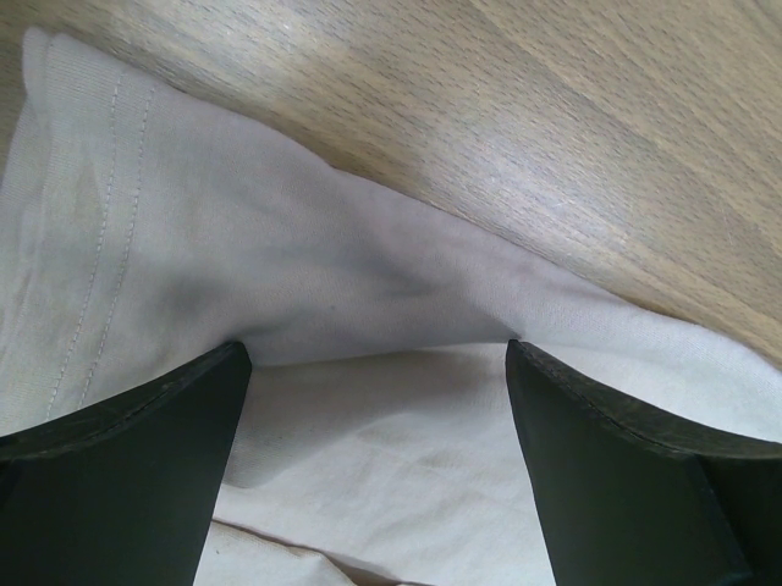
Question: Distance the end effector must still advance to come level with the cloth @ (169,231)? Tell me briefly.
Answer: 0.020 m ahead.

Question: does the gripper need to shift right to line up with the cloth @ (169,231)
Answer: no

